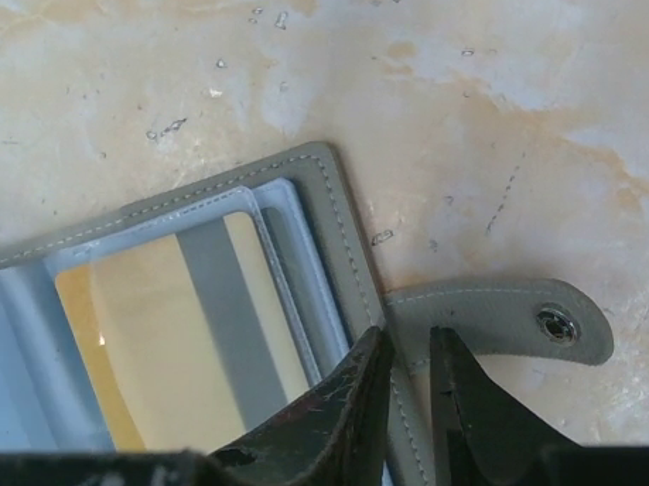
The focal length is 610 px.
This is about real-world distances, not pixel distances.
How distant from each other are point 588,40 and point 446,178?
4.7cm

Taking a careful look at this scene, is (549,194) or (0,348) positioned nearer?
(549,194)

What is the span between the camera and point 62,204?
0.580 feet

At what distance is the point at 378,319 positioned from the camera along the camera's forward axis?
0.495ft

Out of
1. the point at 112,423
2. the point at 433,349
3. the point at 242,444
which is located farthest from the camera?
the point at 112,423

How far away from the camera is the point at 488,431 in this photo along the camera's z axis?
3.16 inches

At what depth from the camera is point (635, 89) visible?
13.3 cm

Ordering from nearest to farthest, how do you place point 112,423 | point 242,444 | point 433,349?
point 242,444 < point 433,349 < point 112,423

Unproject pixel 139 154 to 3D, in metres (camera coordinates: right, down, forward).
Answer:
(-0.047, -0.023, 0.169)

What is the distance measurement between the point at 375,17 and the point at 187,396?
105 mm

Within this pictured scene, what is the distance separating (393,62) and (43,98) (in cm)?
9.4

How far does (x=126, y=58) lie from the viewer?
168mm

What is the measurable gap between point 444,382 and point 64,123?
0.410ft

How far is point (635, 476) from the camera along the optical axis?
0.030 m

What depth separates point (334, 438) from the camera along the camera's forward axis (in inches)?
3.19

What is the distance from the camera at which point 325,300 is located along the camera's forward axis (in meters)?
0.152

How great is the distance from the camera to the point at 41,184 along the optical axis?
7.01 inches

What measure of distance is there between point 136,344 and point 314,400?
78 mm

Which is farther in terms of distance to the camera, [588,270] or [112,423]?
[112,423]

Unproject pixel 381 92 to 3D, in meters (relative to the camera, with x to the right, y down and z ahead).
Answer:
(0.014, -0.037, 0.150)

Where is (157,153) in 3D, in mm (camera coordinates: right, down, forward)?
(-42, -23, 168)

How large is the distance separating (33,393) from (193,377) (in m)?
0.047

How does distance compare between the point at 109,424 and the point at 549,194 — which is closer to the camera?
the point at 549,194
